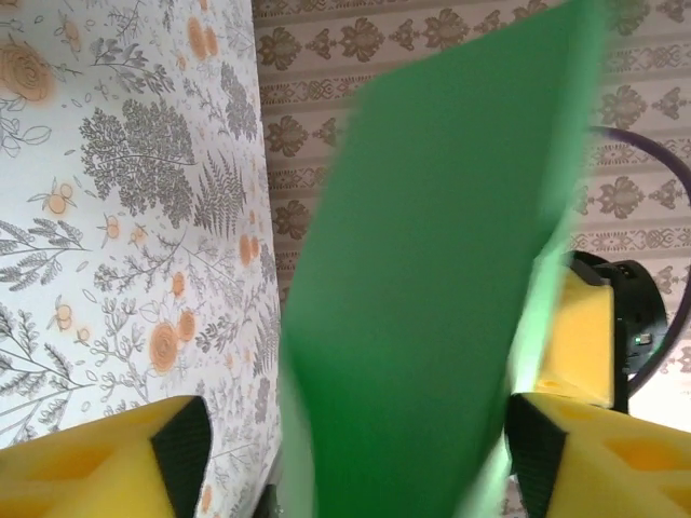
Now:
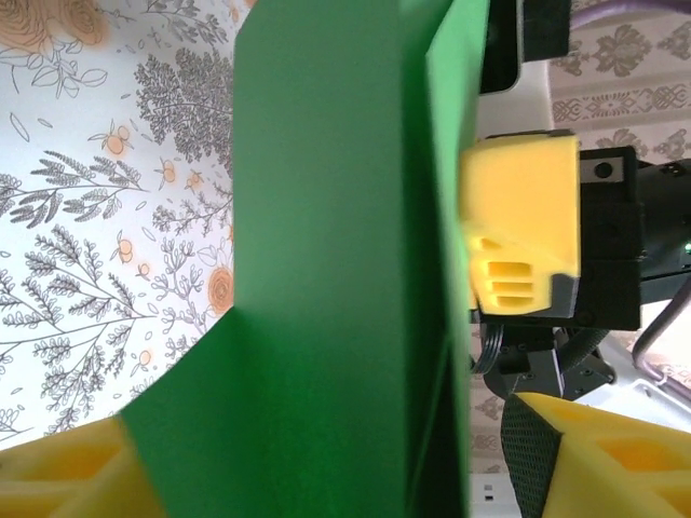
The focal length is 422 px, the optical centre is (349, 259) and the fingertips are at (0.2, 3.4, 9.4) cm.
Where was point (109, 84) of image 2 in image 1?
[53, 141]
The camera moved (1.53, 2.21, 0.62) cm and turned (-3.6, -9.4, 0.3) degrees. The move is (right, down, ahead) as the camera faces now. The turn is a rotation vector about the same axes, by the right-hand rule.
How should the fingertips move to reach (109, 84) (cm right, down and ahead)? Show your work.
Match in image 1: (53, 141)
Lens distortion: small
With the camera's turn undone = (53, 141) rotated by (3.6, 9.4, -0.3) degrees = (142, 126)
Shift in y = 126 - 84 = 42 px
Pixels from centre = 126 - 259 = -133 px
Depth = (focal length · move down - pixels from centre · move ahead) / shift = (422 · 2.21 - (-133) · 0.62) / 42 = (932.62 - (-82.46)) / 42 = 1015.08 / 42 = 24.2 cm
Right of the camera ≈ -13.9 cm
Down from the camera ≈ -10.2 cm
From the fingertips = (right, down, depth) - fingertips = (-13.9, -10.2, 24.2) - (0.2, 3.4, 9.4) = (-14.1, -13.6, 14.8) cm
Would the fingertips close on that exact spot? no
